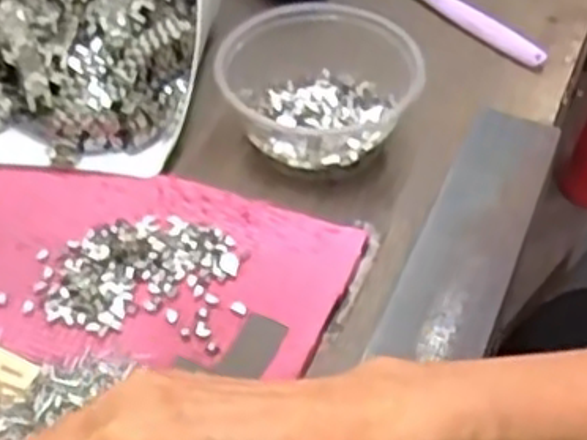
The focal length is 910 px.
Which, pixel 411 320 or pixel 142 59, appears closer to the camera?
pixel 411 320

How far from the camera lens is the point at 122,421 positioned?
293 mm

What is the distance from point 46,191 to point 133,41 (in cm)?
9.4

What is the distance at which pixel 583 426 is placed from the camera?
30.5cm

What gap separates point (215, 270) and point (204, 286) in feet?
0.033

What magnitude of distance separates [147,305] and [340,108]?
163 mm

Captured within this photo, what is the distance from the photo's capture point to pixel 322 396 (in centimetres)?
30.5

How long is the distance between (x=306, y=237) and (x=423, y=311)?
2.69 inches

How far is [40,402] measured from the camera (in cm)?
37.9

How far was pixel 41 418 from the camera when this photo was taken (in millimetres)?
375

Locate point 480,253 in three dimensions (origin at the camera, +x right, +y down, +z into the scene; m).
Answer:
(0.091, 0.016, 0.442)

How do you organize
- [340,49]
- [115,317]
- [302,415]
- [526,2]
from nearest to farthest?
[302,415]
[115,317]
[340,49]
[526,2]

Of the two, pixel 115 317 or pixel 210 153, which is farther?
pixel 210 153

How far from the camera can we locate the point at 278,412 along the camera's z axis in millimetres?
299

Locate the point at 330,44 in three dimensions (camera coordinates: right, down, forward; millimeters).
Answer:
(21, -99, 513)

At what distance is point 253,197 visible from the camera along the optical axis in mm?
469

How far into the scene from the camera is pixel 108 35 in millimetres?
496

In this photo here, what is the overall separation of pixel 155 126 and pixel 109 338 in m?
0.132

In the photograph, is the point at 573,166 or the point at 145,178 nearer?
the point at 145,178

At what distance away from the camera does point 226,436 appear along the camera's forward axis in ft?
0.954

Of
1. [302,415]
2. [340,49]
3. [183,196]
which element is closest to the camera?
[302,415]

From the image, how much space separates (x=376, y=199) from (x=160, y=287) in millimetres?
125

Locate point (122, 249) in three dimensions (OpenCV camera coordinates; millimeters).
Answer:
(-80, 14, 432)
